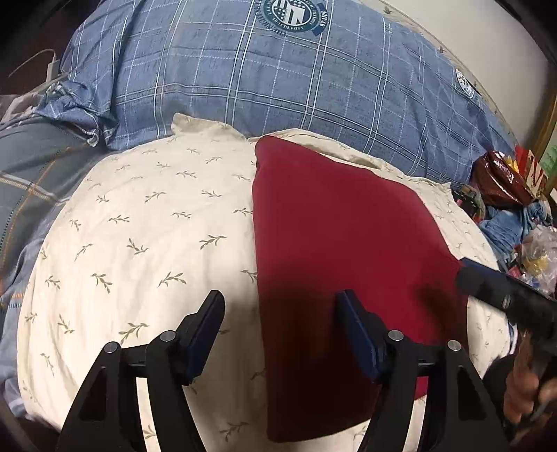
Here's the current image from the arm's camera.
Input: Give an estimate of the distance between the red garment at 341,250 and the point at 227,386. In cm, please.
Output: 12.6
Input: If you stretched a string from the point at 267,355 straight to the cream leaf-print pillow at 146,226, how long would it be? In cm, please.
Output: 16.7
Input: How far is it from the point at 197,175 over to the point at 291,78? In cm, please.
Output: 27.9
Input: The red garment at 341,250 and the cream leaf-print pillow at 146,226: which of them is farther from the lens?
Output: cream leaf-print pillow
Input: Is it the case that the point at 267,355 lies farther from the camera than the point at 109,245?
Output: No.
